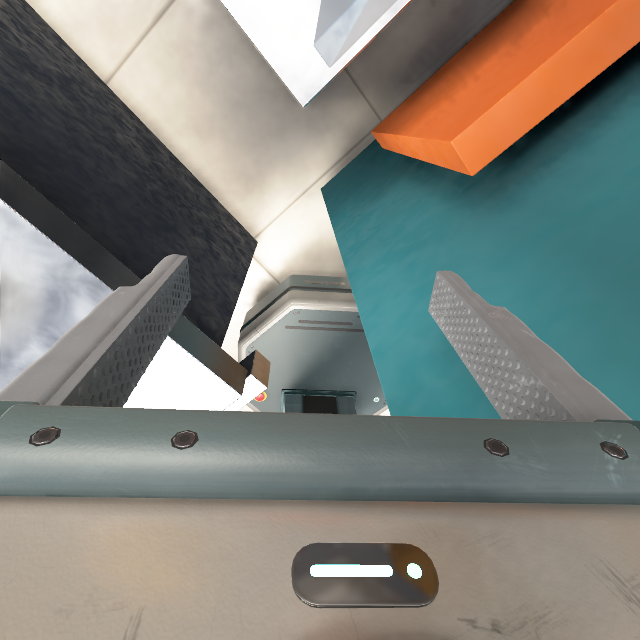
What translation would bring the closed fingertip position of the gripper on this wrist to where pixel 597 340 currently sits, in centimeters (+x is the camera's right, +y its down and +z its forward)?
(15.2, 3.0, 0.1)

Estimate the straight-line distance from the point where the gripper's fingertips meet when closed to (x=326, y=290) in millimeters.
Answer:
1058

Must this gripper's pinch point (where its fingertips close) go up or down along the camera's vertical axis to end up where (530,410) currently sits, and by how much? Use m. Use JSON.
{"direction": "down", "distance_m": 0.047}

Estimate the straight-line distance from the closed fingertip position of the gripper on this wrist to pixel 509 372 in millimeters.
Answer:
107

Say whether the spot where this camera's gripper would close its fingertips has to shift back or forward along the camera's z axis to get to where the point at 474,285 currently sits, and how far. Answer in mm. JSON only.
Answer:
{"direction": "forward", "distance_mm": 111}

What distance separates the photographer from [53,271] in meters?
0.495

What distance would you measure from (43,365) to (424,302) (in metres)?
0.301

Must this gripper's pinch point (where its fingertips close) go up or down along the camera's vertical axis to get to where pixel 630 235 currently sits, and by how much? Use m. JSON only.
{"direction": "up", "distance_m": 0.034}

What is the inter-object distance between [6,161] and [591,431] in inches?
29.49

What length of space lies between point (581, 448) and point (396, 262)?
0.390 meters

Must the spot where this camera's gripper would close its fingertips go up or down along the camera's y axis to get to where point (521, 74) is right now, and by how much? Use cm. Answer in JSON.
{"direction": "up", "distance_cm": 20.2}

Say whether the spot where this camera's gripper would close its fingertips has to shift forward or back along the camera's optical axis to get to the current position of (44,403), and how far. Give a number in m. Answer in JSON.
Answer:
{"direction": "back", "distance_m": 0.116}

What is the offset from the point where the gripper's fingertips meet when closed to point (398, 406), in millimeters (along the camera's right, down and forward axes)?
(60, 81, 72)

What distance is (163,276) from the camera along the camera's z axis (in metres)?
0.169

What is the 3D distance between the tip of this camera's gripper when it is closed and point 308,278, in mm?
1147

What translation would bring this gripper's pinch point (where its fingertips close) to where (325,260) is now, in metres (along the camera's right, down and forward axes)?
(0.023, -0.193, 1.183)

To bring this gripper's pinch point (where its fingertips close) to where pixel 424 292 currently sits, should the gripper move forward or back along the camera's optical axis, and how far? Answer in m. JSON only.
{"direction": "forward", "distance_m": 0.157}

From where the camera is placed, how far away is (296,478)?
0.065 m

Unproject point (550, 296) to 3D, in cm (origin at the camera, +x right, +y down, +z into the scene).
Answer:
(15.0, -1.5, 25.4)

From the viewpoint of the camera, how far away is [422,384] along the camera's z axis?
0.914 feet
